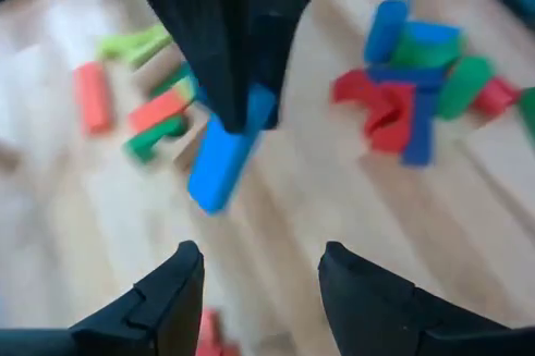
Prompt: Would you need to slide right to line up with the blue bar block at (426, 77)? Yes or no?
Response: Yes

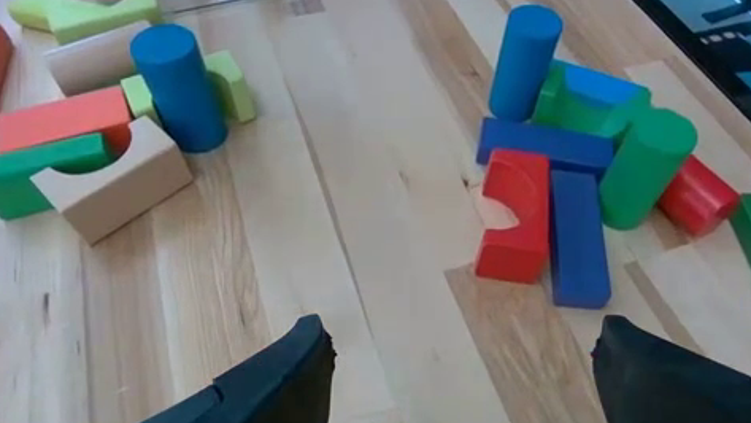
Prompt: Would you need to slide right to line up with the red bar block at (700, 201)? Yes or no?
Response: Yes

